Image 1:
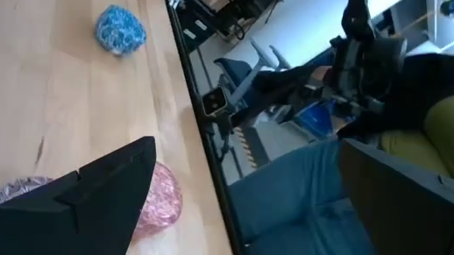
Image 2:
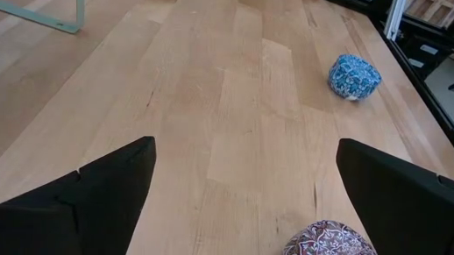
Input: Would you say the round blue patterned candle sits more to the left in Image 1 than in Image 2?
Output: yes
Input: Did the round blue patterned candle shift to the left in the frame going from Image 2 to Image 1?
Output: yes
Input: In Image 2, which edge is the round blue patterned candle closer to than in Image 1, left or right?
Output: right
